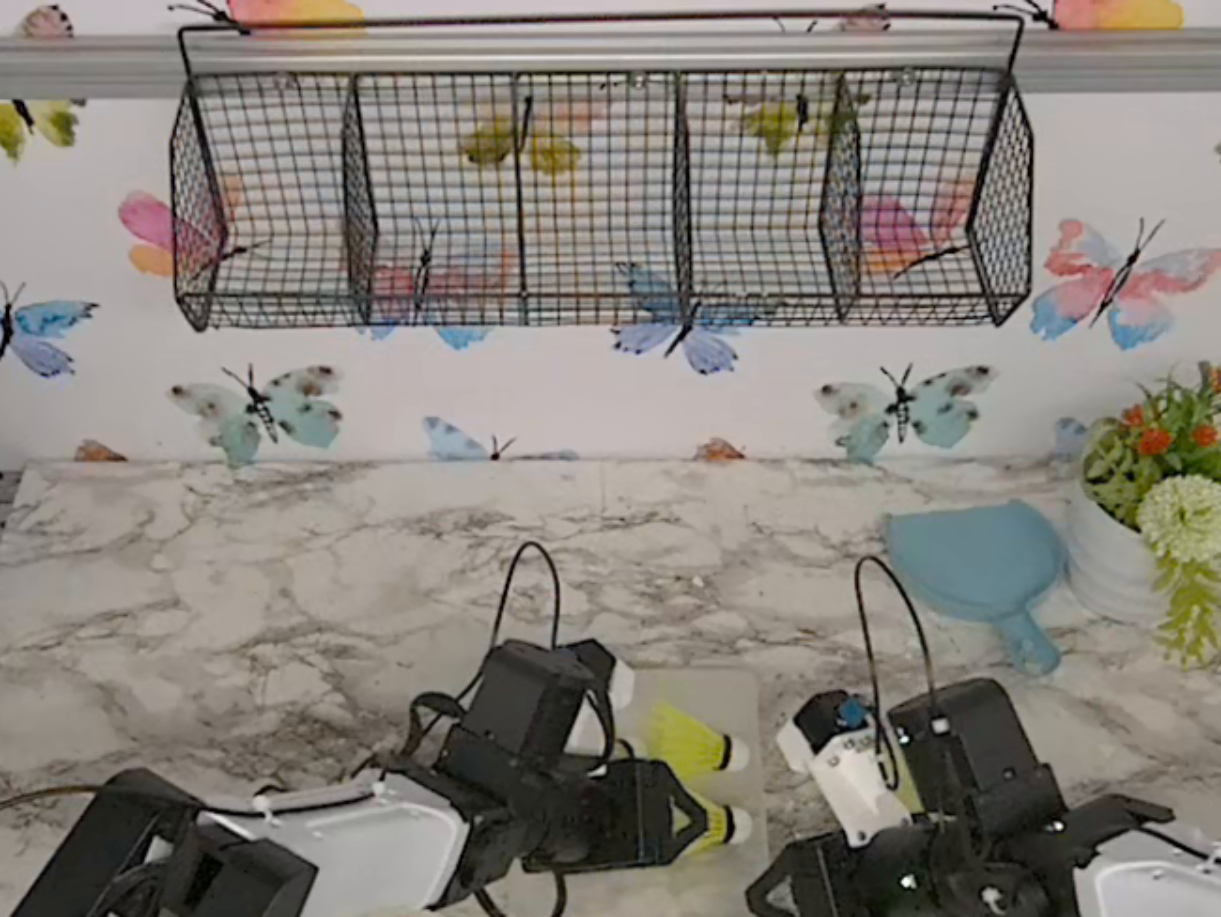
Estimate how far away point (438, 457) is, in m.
1.26
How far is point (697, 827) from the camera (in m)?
0.93
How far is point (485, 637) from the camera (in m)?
1.14
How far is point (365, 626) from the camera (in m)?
1.14
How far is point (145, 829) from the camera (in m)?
0.55
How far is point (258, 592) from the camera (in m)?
1.17
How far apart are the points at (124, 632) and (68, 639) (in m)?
0.04
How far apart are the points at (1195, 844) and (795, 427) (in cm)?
67.2
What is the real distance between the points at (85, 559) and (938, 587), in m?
0.71
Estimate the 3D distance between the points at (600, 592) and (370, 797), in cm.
50.4
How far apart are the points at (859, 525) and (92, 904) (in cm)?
81.6
